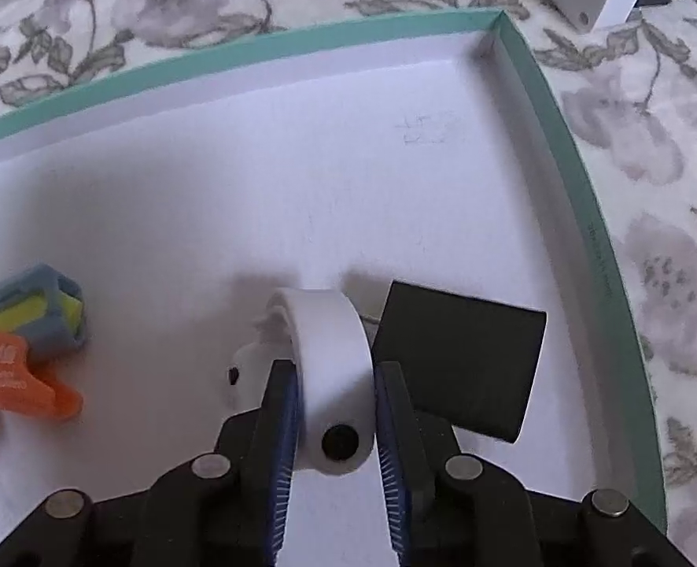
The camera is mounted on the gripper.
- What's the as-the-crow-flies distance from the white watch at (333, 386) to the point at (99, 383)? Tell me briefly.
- About 11.1 cm.
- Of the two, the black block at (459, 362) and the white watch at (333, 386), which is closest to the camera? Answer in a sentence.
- The white watch is closer to the camera.
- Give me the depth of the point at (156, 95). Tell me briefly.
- 18.9 cm or so.
